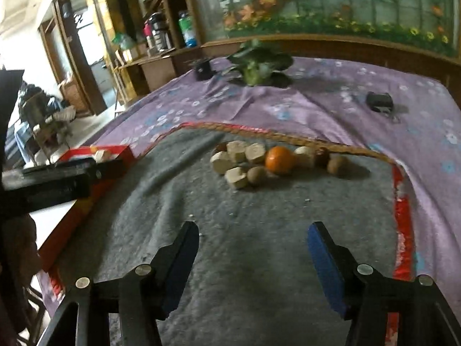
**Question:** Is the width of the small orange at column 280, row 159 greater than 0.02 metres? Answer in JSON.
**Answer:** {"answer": true}

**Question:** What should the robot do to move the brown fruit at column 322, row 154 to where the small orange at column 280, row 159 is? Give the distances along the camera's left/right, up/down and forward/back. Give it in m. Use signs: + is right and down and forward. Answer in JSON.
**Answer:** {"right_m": -0.051, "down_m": 0.006, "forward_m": 0.001}

